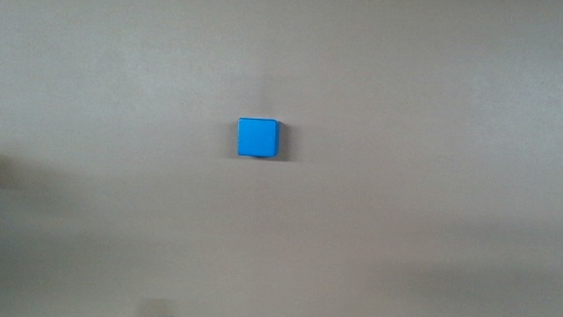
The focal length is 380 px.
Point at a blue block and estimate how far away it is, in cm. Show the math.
Location: (258, 133)
Endpoints: (238, 137), (278, 137)
Size in the image = 278 - 238 = 40 px
True size ~ 5.2 cm
Depth = focal length * true size / size in the image = 380 * 5.2 / 40 = 49.4 cm
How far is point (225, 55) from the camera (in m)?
0.527
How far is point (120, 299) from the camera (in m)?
0.592
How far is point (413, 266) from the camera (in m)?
0.560
